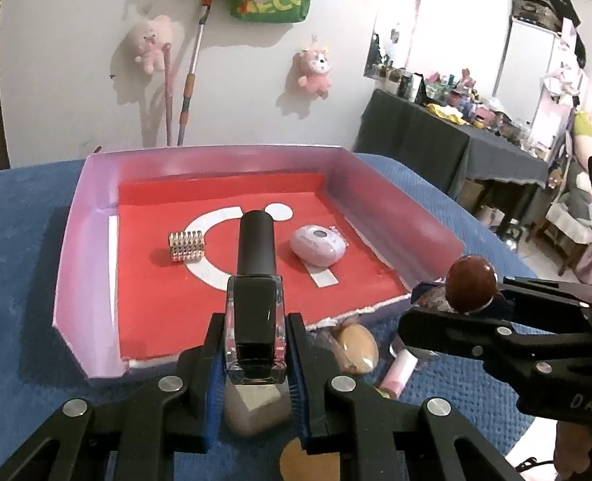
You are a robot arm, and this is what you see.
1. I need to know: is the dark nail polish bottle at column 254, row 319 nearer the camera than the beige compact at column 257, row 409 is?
Yep
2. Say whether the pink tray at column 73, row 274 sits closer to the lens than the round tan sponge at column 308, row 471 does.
Nope
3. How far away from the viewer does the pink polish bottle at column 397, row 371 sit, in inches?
Roughly 8.2 inches.
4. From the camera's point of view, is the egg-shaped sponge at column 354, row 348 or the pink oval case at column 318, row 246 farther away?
Probably the pink oval case.
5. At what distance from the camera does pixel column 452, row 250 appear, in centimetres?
The depth is 27.7 centimetres.
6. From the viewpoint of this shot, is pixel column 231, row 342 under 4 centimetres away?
Nope
